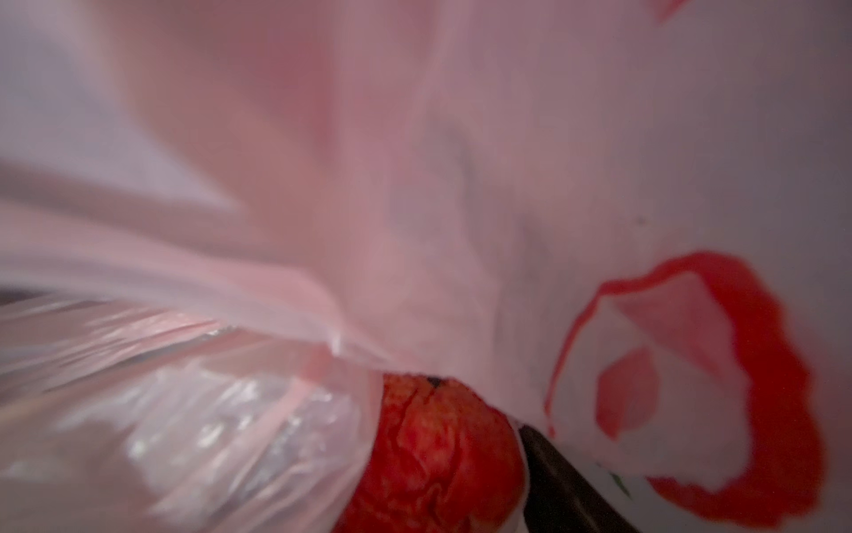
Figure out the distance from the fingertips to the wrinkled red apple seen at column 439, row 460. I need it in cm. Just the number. 2.1
